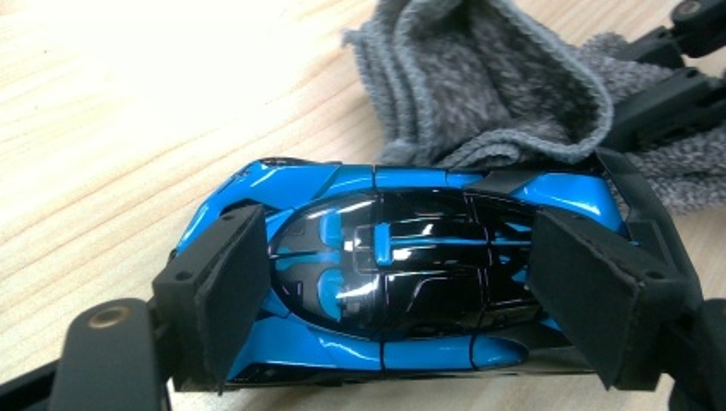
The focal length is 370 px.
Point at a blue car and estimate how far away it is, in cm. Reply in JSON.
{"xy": [399, 300], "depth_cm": 8.5}
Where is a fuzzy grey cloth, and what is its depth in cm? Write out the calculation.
Pixel: (492, 98)
Edges: (363, 83), (653, 83)
Size in the image = 653 - 363 = 290 px
True size ≈ 9.8 cm
Distance from the camera = focal length × true size / size in the image = 370 × 9.8 / 290 = 12.5 cm
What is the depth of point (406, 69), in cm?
12.4
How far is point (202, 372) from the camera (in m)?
0.06
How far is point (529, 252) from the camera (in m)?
0.09
